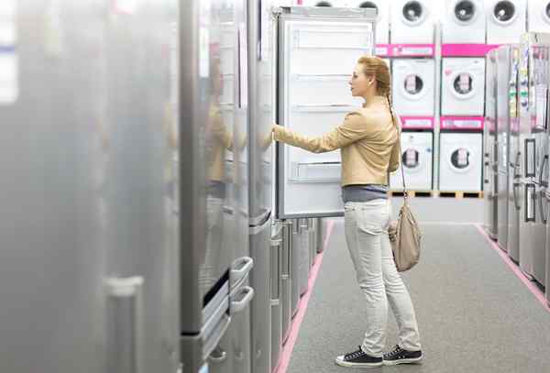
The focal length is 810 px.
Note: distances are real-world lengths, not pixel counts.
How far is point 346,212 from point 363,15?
1.25 meters

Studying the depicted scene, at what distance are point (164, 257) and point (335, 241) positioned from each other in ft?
24.2

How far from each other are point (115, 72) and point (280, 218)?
129 inches

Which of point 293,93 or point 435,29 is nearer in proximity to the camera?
point 293,93

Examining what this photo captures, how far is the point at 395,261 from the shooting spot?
4531mm

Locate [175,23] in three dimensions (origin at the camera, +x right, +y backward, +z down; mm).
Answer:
(-215, -1748, -353)

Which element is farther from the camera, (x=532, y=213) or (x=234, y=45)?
(x=532, y=213)

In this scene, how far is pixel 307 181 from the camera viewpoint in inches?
187

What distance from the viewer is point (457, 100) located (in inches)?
411

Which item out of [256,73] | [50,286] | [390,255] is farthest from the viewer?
[390,255]

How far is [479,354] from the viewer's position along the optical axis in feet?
15.4

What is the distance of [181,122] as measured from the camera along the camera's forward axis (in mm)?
1937

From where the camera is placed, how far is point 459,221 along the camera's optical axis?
10.2 meters

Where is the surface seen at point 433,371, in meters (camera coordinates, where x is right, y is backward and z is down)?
(0.85, -4.36, 1.00)

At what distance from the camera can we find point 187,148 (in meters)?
1.94

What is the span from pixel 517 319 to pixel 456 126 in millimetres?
5291

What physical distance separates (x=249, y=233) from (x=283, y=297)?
1752 mm

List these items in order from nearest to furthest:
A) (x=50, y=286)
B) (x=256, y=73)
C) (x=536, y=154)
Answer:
(x=50, y=286), (x=256, y=73), (x=536, y=154)

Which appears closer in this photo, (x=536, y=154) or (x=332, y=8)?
(x=332, y=8)

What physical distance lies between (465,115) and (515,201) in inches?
130

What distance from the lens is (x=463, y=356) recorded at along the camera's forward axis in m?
4.64

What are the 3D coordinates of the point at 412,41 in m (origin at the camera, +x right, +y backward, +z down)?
(1.79, -10.48, -1.88)

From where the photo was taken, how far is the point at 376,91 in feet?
14.1
